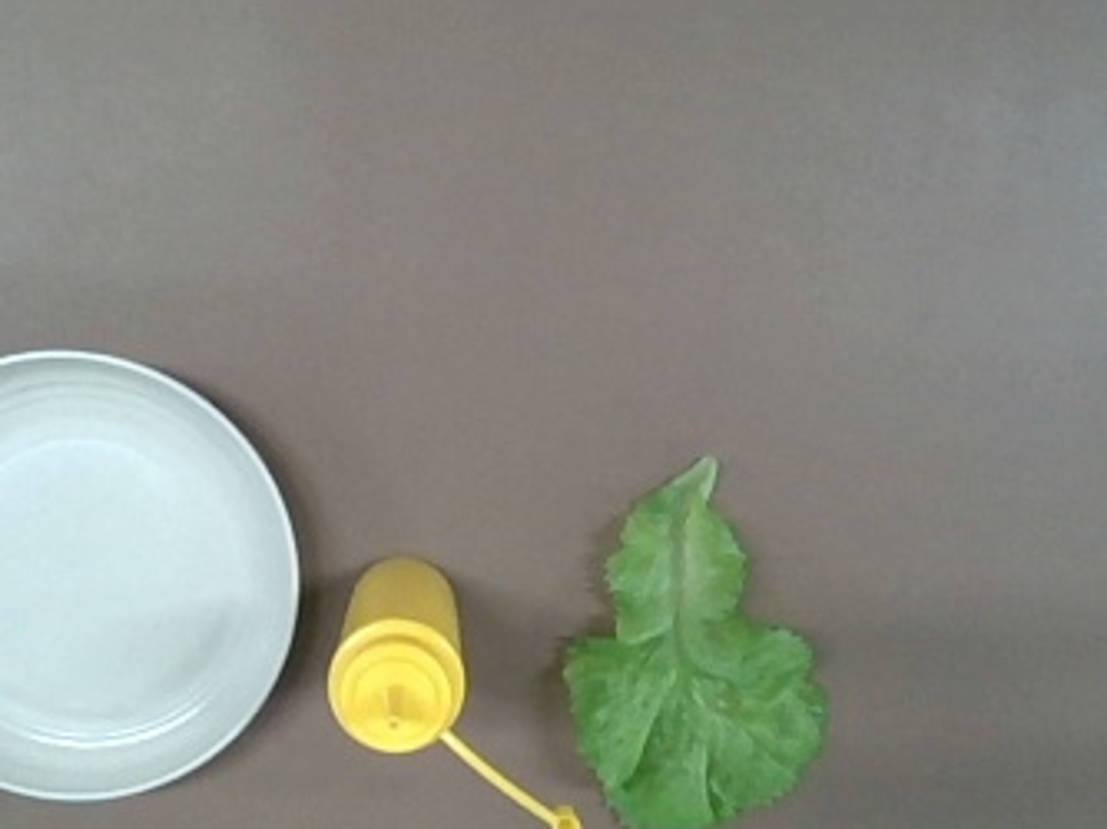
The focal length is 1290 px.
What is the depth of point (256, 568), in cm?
56.8
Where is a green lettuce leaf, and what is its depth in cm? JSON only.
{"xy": [697, 707], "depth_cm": 58.2}
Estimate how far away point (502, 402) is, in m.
0.57
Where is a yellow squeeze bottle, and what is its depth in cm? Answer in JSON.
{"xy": [396, 688], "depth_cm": 43.6}
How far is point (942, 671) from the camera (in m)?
0.59
